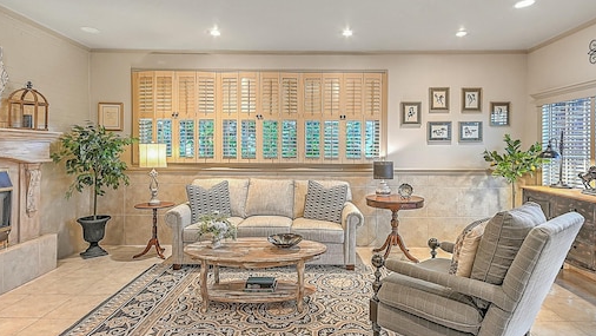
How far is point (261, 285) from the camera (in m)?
3.15
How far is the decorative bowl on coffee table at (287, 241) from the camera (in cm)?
332.6
